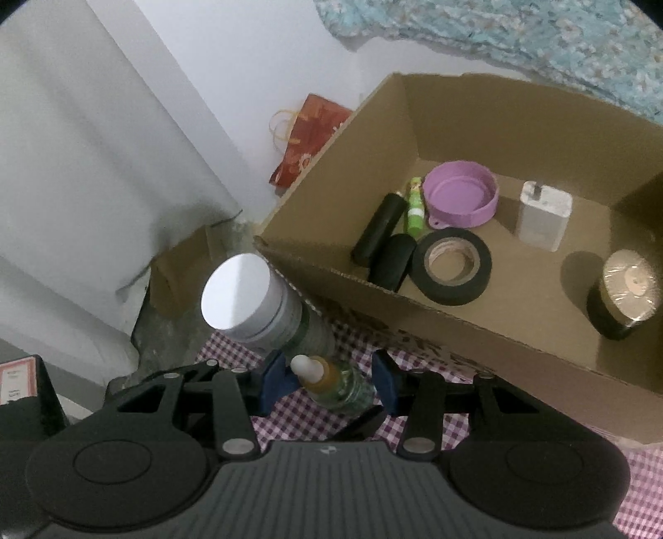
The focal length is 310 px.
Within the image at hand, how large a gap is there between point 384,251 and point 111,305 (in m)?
1.048

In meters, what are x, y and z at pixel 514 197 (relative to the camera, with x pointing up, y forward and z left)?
(0.081, 0.246, -0.174)

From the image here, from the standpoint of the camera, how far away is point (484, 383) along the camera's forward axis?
8.1cm

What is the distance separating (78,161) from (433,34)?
1.092 m

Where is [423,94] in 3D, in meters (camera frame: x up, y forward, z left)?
(0.177, 0.240, -0.088)

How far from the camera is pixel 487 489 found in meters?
0.040

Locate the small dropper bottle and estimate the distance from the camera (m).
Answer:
(331,383), 0.154 m

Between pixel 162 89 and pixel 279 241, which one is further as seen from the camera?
pixel 162 89

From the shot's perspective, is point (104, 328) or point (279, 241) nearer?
point (279, 241)

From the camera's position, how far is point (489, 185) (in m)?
0.245

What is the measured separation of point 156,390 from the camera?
0.249ft

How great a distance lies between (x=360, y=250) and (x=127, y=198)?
90.9 cm

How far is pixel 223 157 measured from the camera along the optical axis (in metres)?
0.788

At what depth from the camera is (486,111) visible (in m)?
0.218

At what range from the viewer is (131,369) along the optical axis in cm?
96.3

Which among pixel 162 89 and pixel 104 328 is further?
pixel 104 328

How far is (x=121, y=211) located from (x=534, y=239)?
1057 mm

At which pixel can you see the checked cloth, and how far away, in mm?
[456,427], 166 mm

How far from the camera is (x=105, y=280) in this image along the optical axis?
2.797ft
